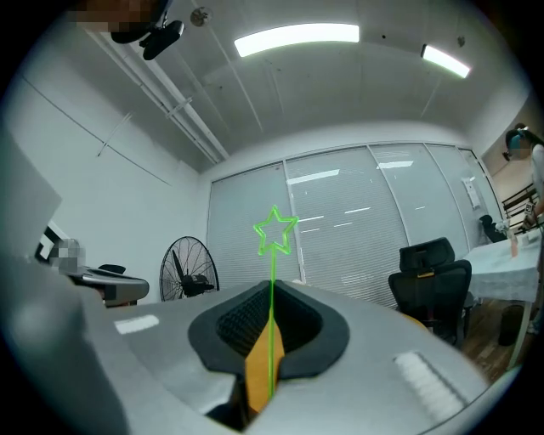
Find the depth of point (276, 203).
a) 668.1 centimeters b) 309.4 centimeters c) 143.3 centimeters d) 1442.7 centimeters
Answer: c) 143.3 centimeters
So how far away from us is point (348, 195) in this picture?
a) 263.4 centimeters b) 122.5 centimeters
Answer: b) 122.5 centimeters
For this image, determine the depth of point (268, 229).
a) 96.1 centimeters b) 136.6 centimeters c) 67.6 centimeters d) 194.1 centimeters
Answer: b) 136.6 centimeters
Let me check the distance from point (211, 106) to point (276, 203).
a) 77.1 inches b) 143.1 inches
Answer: a) 77.1 inches
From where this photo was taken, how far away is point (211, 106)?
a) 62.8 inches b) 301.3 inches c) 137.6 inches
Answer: a) 62.8 inches
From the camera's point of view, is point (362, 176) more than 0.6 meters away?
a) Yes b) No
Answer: a) Yes
